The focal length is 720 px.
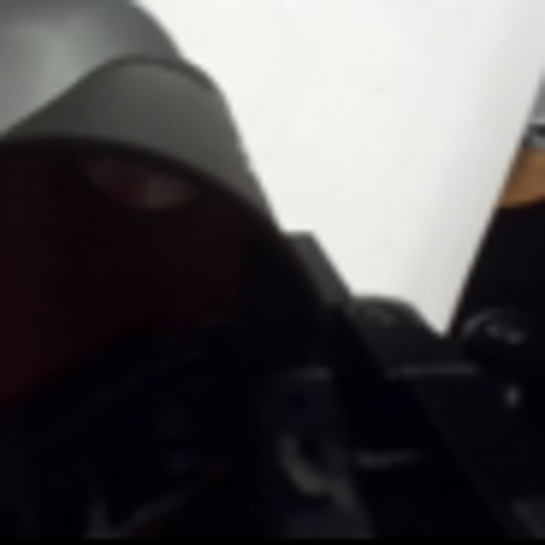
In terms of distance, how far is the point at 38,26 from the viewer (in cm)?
35.2

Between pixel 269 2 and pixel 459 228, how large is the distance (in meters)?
0.334

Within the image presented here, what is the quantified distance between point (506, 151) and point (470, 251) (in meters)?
0.103

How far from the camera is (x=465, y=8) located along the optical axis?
0.585 metres

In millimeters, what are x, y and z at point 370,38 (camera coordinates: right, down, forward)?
(72, -174, 530)

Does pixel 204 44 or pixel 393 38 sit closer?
pixel 204 44

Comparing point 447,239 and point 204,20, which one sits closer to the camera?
point 204,20

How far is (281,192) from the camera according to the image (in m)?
0.537

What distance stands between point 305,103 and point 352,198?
106mm

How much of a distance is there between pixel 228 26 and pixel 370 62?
14.0 cm

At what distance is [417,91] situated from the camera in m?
0.589

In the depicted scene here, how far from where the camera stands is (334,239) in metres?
0.597

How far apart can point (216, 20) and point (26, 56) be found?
0.131 metres

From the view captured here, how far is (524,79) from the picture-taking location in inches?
26.74

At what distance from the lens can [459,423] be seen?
0.094 m

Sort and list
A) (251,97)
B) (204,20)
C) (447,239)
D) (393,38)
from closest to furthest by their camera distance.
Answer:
(204,20) → (251,97) → (393,38) → (447,239)

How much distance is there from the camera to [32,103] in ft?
1.214

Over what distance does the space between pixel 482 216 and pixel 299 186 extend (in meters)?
0.257

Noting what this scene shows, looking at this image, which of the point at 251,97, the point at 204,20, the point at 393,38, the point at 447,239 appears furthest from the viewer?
the point at 447,239

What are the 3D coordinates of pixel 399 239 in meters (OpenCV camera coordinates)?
(0.110, -0.031, 0.656)

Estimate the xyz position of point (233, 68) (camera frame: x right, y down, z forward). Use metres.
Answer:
(-0.025, -0.134, 0.460)

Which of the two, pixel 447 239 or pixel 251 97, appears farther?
pixel 447 239

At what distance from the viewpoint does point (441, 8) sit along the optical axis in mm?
566
